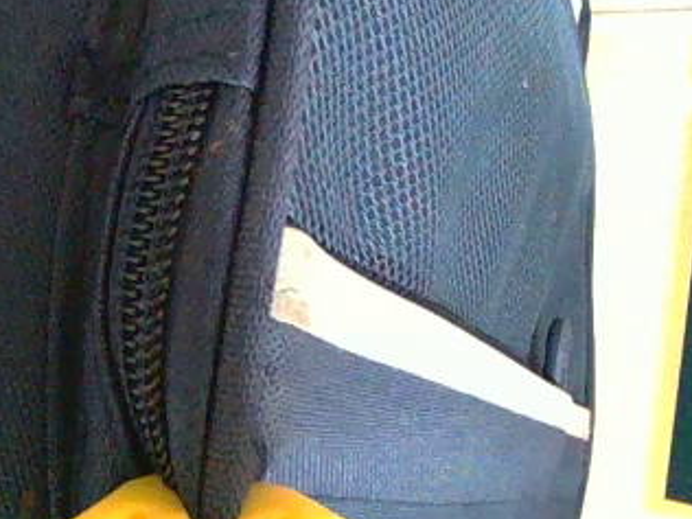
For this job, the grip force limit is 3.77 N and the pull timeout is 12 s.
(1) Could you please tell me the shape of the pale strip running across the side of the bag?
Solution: Long, narrow and tapering
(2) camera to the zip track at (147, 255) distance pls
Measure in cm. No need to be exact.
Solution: 9 centimetres
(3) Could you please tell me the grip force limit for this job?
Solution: 3.77 N
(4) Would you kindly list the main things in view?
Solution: Dark fabric bag, zip, mesh panel, pale strip, gripper tips
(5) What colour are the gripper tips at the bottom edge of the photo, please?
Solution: The gripper tips are yellow.
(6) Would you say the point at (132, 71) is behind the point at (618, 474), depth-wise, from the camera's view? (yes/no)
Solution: no
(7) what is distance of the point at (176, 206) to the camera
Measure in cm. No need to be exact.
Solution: 9 centimetres
